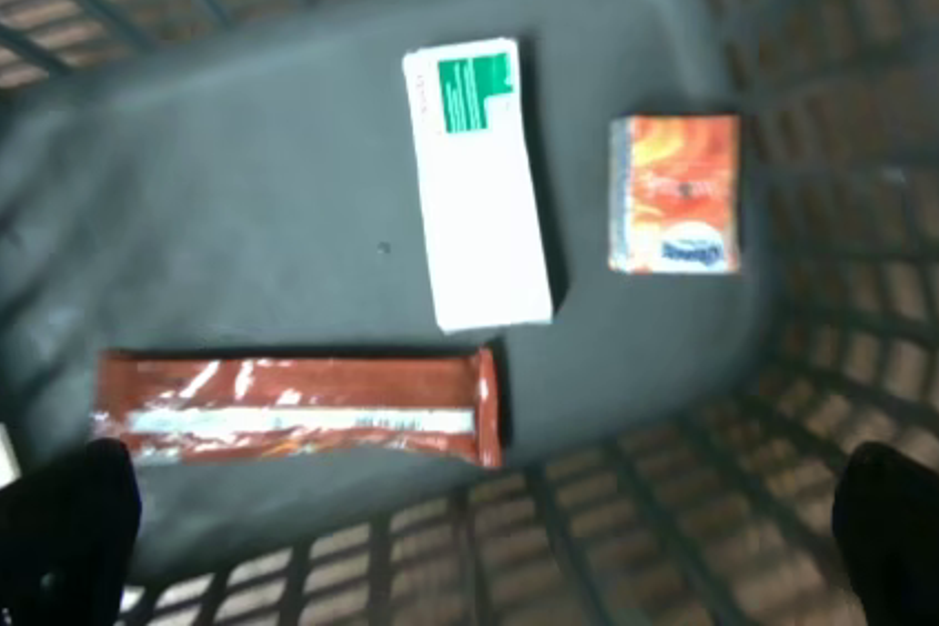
Q: Splitting the photo down the middle, which half would be wrong to throw away if the orange-red snack packet at (x=675, y=149) is needed, left or right?
A: Right.
Q: Suppose the left side of the image were blacked out. Would the orange-red snack packet at (x=675, y=149) be hidden?
A: No.
